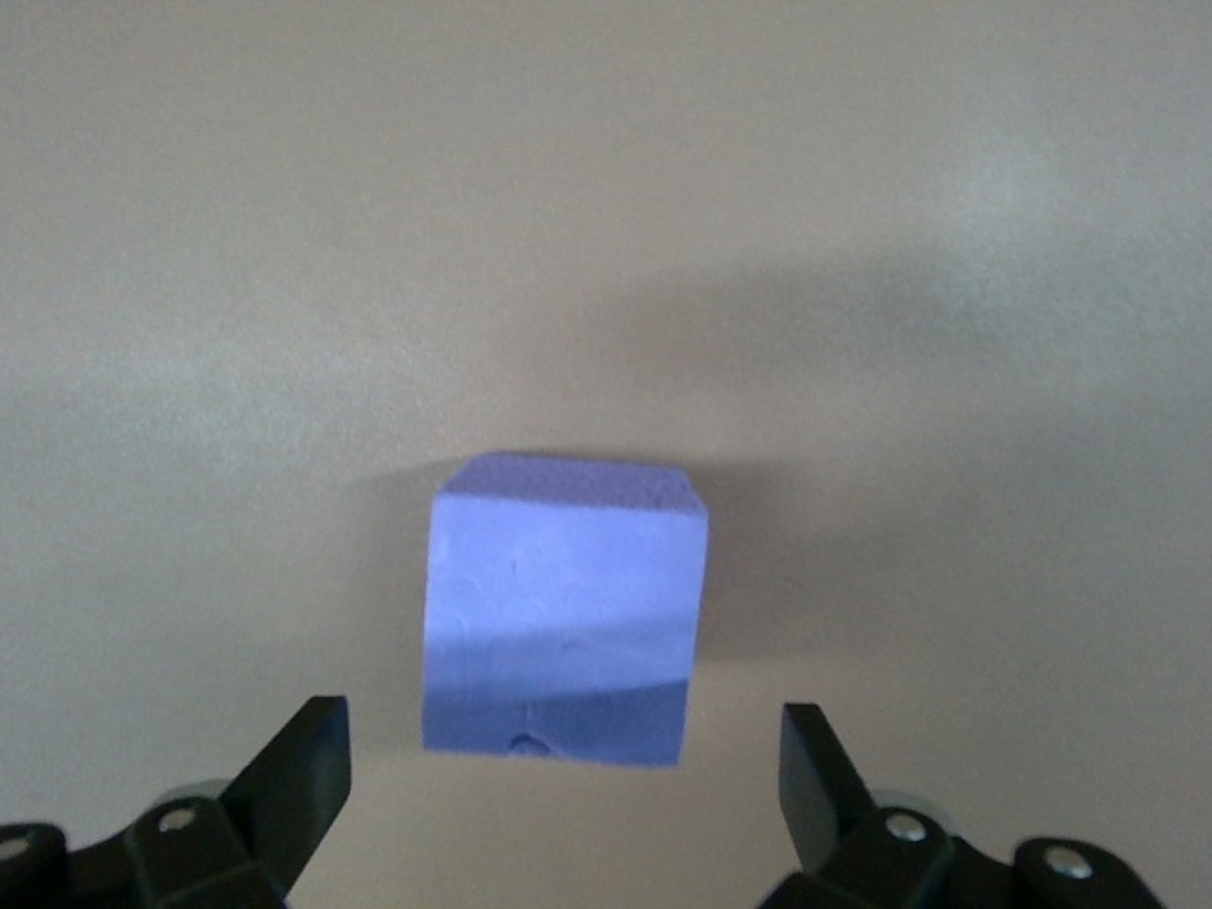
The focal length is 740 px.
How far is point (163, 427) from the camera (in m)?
0.207
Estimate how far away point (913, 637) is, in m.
0.217
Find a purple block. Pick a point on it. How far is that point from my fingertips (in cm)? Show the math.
Where the fingertips would meet: at (565, 740), depth ≈ 16.4 cm
Purple block: at (565, 563), depth ≈ 15.9 cm
Forward = object depth - fingertip depth = 15.9 - 16.4 = -0.5 cm
Right of the fingertips ≈ 0.0 cm
Down from the fingertips ≈ -4.0 cm
Total distance = sqrt(forward^2 + right^2 + down^2) = sqrt((-0.5)^2 + 0.0^2 + (-4.0)^2) = 4.0 cm
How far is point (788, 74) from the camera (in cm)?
19.5
